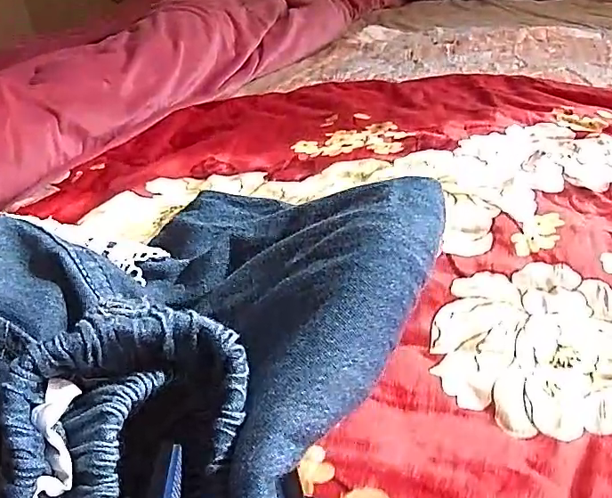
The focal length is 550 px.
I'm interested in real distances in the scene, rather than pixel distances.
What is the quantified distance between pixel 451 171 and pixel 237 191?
0.528 ft

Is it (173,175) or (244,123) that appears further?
(244,123)

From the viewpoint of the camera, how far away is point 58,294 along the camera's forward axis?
0.501 feet

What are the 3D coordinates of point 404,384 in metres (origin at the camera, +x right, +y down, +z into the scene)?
(0.042, 0.055, 0.222)

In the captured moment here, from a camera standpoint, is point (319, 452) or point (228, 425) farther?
point (319, 452)

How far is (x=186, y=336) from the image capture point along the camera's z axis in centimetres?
12.7

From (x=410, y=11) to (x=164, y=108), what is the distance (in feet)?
2.90

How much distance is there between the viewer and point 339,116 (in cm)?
54.2

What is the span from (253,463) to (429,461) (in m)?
0.10

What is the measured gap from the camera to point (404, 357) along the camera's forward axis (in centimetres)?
23.4

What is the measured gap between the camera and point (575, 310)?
0.796 feet

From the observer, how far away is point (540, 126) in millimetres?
445

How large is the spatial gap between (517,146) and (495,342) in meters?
0.23

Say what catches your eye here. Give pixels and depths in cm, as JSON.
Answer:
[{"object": "pink quilt", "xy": [17, 131], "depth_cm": 53.6}, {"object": "pants", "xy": [319, 291], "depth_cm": 13.8}]

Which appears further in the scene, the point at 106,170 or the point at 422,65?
the point at 422,65

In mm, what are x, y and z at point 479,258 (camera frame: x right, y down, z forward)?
(94, 3, 284)

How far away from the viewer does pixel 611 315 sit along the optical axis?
235 millimetres

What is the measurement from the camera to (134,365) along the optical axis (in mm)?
130
